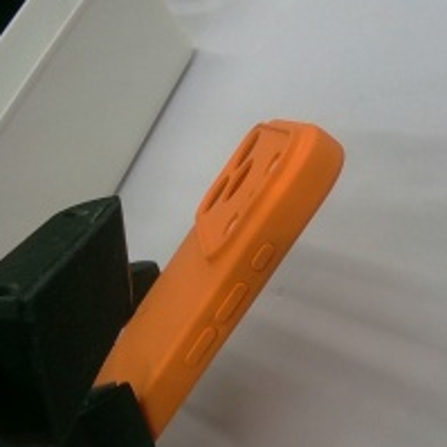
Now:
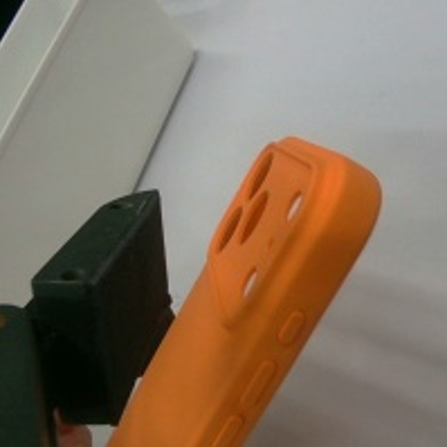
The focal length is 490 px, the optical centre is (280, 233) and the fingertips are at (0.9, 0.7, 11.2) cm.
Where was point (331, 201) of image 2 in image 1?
[303, 158]
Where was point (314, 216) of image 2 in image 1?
[287, 168]
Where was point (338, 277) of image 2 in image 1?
[304, 218]
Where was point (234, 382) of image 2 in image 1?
[211, 300]
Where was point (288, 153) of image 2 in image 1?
[273, 128]
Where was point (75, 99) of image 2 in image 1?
[77, 84]
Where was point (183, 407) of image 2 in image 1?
[162, 328]
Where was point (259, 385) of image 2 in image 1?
[232, 303]
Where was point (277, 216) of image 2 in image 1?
[258, 175]
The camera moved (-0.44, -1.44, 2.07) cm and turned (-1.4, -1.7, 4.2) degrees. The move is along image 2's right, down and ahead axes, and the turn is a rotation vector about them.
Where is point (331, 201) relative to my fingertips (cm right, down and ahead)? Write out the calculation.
In image 1: (303, 158)
Lens distortion: small
Corrected for the turn = (303, 158) rotated by (1.4, 1.7, -4.2) degrees = (312, 144)
Parallax in y = 144 − 201 = -57 px
Pixels from centre = 144 − 233 = -89 px
Depth = (focal length × move down − pixels from centre × move ahead) ÷ parallax = (490 × (-1.44) − (-89) × 2.07) ÷ (-57) = (-705.6 − (-184.23)) ÷ (-57) = -521.37 ÷ (-57) = 9.1 cm
Right of the camera = (x − centre x) × depth ÷ focal length = (331 − 280) × 9.1 ÷ 490 = 0.9 cm
Down from the camera = (y − centre y) × depth ÷ focal length = (201 − 233) × 9.1 ÷ 490 = -0.6 cm
Offset = (right, down, depth) − fingertips = (0.9, -0.6, 9.1) − (0.9, 0.7, 11.2) = (0.0, -1.3, -2.1) cm
Between the fingers? no
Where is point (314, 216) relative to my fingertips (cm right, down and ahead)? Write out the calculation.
In image 1: (287, 168)
Lens distortion: small
Corrected for the turn = (287, 168) rotated by (1.4, 1.7, -4.2) degrees = (296, 155)
Parallax in y = 155 − 216 = -61 px
Pixels from centre = 155 − 233 = -78 px
Depth = (focal length × move down − pixels from centre × move ahead) ÷ parallax = (490 × (-1.44) − (-78) × 2.07) ÷ (-61) = (-705.6 − (-161.46)) ÷ (-61) = -544.14 ÷ (-61) = 8.9 cm
Right of the camera = (x − centre x) × depth ÷ focal length = (314 − 280) × 8.9 ÷ 490 = 0.6 cm
Down from the camera = (y − centre y) × depth ÷ focal length = (216 − 233) × 8.9 ÷ 490 = -0.3 cm
Offset = (right, down, depth) − fingertips = (0.6, -0.3, 8.9) − (0.9, 0.7, 11.2) = (-0.3, -1.0, -2.3) cm
Between the fingers? maybe
